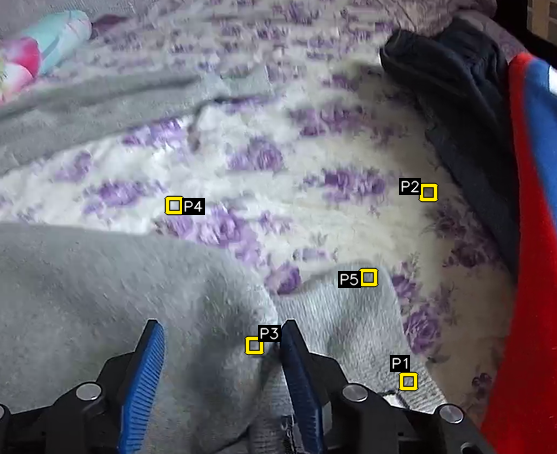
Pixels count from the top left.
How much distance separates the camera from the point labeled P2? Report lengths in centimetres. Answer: 20.2 centimeters
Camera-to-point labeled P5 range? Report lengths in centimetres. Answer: 14.7 centimeters
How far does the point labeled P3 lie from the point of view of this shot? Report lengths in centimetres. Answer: 11.7 centimeters
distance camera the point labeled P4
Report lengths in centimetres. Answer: 20.4 centimeters
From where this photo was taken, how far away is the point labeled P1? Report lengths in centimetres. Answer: 11.2 centimeters
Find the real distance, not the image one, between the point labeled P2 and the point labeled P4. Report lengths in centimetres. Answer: 16.4 centimeters
